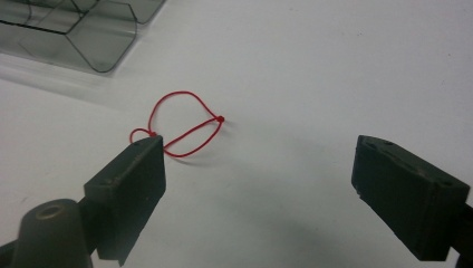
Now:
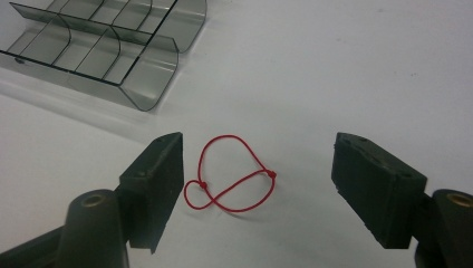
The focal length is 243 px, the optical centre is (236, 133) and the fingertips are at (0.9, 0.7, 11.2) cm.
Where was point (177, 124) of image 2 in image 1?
[133, 85]
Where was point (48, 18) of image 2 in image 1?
out of view
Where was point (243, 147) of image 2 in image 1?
[196, 102]
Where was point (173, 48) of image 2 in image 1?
[130, 16]
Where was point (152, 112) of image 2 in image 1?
[108, 75]
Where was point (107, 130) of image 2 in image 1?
[61, 93]
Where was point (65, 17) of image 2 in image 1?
out of view
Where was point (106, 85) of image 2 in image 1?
[52, 36]
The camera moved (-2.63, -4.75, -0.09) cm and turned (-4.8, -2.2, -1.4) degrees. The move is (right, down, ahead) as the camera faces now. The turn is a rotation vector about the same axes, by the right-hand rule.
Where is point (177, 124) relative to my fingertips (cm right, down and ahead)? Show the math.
In image 1: (133, 85)
Lens distortion: small
Corrected for the turn = (133, 85) rotated by (4.8, 2.2, 1.4) degrees = (143, 62)
Shift in y = 62 - 124 = -62 px
Pixels from centre = 62 - 133 = -71 px
Depth = (focal length · move down - pixels from centre · move ahead) / shift = (243 · (-4.75) - (-71) · (-0.09)) / (-62) = (-1154.25 - 6.39) / (-62) = -1160.64 / (-62) = 18.7 cm
Right of the camera = (x - centre x) · depth / focal length = (177 - 236) · 18.7 / 243 = -4.5 cm
Down from the camera = (y - centre y) · depth / focal length = (124 - 133) · 18.7 / 243 = -0.7 cm
Offset = (right, down, depth) - fingertips = (-4.5, -0.7, 18.7) - (0.9, 0.7, 11.2) = (-5.4, -1.4, 7.5) cm
Would the fingertips close on that exact spot? no
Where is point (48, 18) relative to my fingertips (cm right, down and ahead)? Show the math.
In image 1: out of view, so can't triangulate
Depth ≈ 22.6 cm
Right of the camera ≈ -17.6 cm
Down from the camera ≈ -10.8 cm
Offset = (right, down, depth) - fingertips = (-17.6, -10.8, 22.6) - (0.9, 0.7, 11.2) = (-18.5, -11.5, 11.4) cm
Would the fingertips close on that exact spot? no
